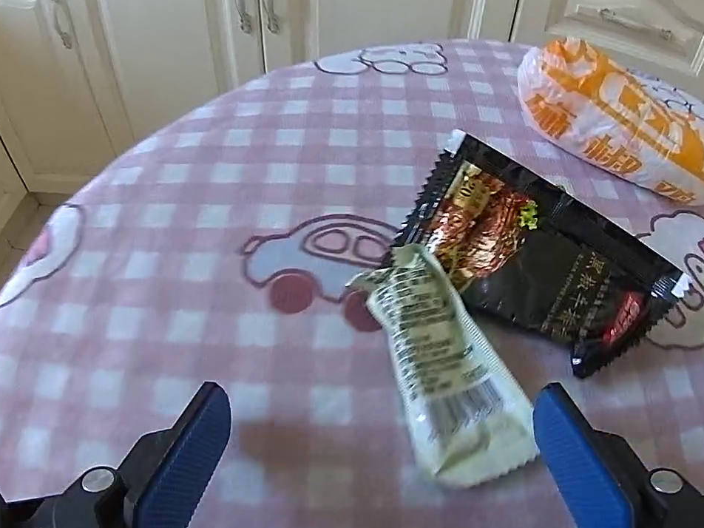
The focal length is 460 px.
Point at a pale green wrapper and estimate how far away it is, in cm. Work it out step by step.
Position in the image: (444, 372)
Endpoints: (396, 382), (492, 346)
Apparent span = √((492 - 396)² + (382 - 346)²) = 103 px
Real span ≈ 3.1 cm
Distance = focal length × real span / apparent span = 460 × 3.1 / 103 = 13.8 cm
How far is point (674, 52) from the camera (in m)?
0.60
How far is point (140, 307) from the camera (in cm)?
14.3
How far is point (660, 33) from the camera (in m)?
0.58
